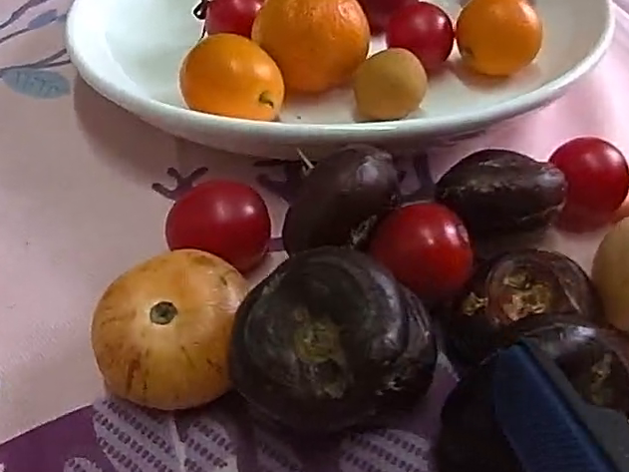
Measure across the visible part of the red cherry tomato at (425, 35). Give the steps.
Physical size ≈ 2.8 cm
Endpoints: (393, 14), (450, 51)
Size in the image = √((450 - 393)² + (51 - 14)²) = 68 px
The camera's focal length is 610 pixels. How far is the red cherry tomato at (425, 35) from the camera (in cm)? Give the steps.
Depth = focal length × physical size / size in the image = 610 × 2.8 / 68 = 25.1 cm
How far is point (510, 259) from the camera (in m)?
0.157
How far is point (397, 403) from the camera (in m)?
0.127
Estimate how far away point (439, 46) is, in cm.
23.7
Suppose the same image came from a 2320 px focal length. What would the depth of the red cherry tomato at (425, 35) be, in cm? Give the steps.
Depth = focal length × physical size / size in the image = 2320 × 2.8 / 68 = 95.5 cm
